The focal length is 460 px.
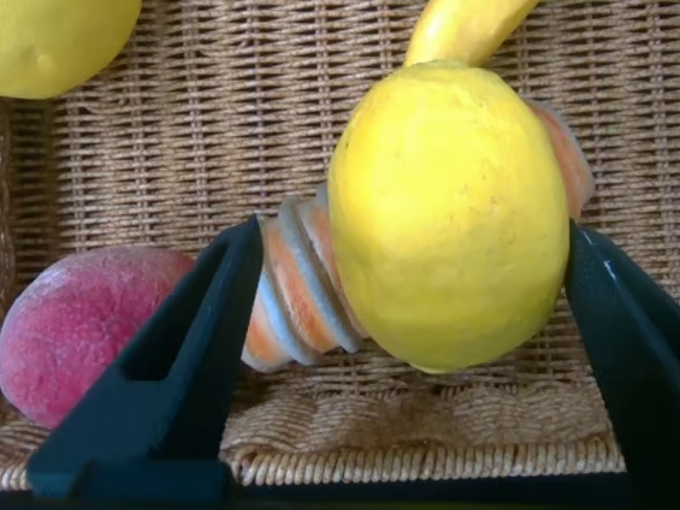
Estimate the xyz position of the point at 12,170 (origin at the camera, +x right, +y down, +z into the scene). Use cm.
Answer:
(-14.9, -3.8, 22.1)

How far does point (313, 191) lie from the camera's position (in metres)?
0.206

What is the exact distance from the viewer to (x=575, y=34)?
0.630 ft

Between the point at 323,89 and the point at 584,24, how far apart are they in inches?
4.61

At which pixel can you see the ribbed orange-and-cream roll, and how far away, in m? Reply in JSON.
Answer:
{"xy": [296, 284], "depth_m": 0.161}

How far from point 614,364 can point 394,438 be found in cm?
8.2

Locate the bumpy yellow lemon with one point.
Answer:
(449,211)

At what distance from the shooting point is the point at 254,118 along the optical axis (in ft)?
0.689

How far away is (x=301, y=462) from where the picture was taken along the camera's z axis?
0.141 meters

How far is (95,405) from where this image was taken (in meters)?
0.076

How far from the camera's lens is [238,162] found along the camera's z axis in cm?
21.1

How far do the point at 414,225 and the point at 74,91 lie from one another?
0.637 ft

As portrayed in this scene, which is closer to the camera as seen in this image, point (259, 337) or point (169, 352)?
point (169, 352)

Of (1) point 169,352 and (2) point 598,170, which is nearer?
(1) point 169,352

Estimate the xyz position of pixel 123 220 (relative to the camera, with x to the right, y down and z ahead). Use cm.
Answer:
(-9.9, -1.6, 21.9)

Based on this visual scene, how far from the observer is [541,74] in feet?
0.637

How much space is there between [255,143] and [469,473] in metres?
0.158

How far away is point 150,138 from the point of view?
217 mm

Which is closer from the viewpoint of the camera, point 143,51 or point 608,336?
point 608,336
